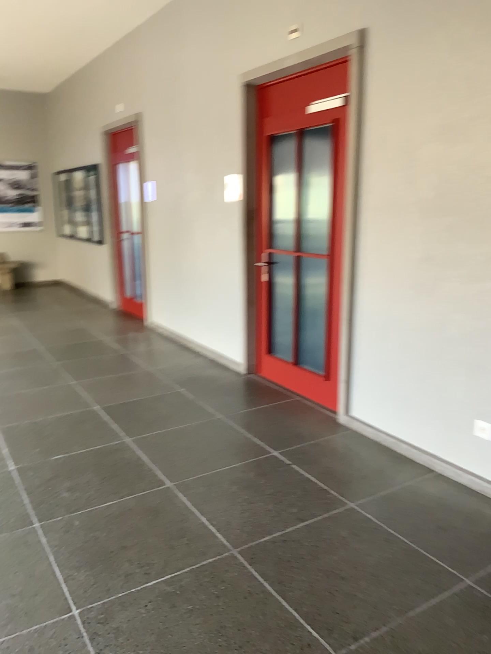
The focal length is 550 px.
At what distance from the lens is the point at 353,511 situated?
266 centimetres

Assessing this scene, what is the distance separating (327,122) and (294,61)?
51 centimetres

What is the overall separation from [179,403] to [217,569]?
6.36 feet

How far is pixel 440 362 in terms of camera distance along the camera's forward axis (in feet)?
9.88

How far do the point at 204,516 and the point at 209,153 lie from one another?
3365mm

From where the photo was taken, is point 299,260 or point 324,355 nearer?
point 324,355

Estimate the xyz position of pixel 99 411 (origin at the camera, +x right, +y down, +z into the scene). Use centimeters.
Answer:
(-106, 62, 393)

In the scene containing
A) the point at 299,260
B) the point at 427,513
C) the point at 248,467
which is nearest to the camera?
the point at 427,513

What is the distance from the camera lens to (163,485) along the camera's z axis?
9.57ft

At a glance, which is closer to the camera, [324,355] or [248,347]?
[324,355]

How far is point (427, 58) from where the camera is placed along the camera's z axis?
2855mm

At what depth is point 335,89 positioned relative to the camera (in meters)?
3.57

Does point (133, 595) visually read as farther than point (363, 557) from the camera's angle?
No

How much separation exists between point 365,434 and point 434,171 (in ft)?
5.43

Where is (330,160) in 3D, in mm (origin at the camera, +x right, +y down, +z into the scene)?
(556, -1096, 3643)

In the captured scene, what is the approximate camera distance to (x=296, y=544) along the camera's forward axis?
7.91ft

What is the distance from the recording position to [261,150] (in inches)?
171

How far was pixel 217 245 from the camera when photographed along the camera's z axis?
4973mm

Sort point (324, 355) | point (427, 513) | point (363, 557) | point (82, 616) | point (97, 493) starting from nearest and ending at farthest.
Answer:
1. point (82, 616)
2. point (363, 557)
3. point (427, 513)
4. point (97, 493)
5. point (324, 355)

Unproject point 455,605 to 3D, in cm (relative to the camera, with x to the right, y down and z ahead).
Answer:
(78, 105, 205)

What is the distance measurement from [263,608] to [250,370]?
2.79 meters

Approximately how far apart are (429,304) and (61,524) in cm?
221

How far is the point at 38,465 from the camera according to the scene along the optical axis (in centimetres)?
314
